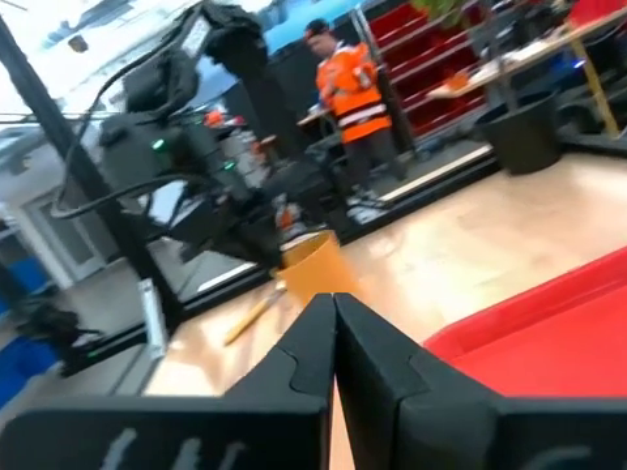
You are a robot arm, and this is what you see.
<question>Does the camera see the spot at (102, 43) from a shorter distance than the spot at (252, 21)?</question>
<answer>no</answer>
<question>What is the distance between the camera and the spot at (516, 363)? [mm] Digits only.</question>
<answer>323</answer>
<question>Check: the spot at (430, 144) nearer than 2000 mm to camera?</question>
<answer>no</answer>
<question>how far away is the spot at (102, 43) from the spot at (392, 26)
[mm] Digits only.</question>
<answer>2809</answer>
<question>So how far away from us is the spot at (382, 283) in this picture? [mm] Digits only.</question>
<answer>544</answer>
